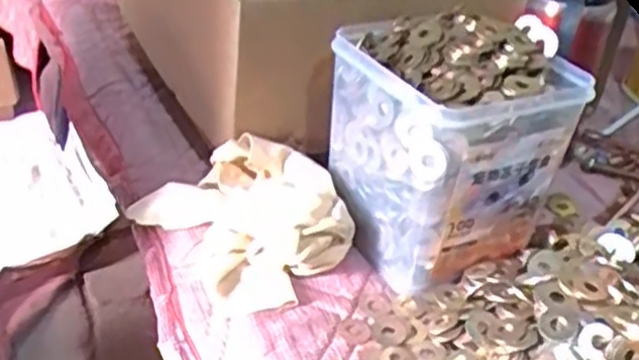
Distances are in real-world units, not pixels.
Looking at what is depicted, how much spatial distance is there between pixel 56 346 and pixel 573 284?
806 millimetres

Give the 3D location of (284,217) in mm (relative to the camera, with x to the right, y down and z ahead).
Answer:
(-27, 29, 556)

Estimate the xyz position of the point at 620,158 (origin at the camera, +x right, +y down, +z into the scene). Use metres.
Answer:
(0.302, -0.022, 0.737)

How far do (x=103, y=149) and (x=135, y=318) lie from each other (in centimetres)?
43.4

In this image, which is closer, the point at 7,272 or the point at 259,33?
the point at 259,33

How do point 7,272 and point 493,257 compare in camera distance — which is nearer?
point 493,257

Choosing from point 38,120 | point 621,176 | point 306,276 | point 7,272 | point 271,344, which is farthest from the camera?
point 38,120

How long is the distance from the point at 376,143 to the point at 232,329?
17.0cm

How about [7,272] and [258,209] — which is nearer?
[258,209]

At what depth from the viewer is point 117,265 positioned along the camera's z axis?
3.852 ft

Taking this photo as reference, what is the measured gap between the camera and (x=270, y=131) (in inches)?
25.95

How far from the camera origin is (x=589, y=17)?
633 mm

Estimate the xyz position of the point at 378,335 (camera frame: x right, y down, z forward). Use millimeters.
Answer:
(41, 108, 511)

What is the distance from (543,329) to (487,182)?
0.106 meters

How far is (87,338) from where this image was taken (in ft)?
3.569

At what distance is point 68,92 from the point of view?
0.963 meters

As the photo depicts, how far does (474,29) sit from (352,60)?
101 mm

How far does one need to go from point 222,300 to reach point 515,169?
229 millimetres

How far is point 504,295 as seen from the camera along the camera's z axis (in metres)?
0.514

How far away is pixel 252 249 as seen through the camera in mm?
556

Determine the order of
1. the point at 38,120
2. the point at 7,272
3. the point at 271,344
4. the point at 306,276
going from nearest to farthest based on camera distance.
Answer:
the point at 271,344
the point at 306,276
the point at 7,272
the point at 38,120

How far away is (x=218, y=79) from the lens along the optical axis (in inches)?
27.03

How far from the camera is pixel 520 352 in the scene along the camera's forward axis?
1.566ft
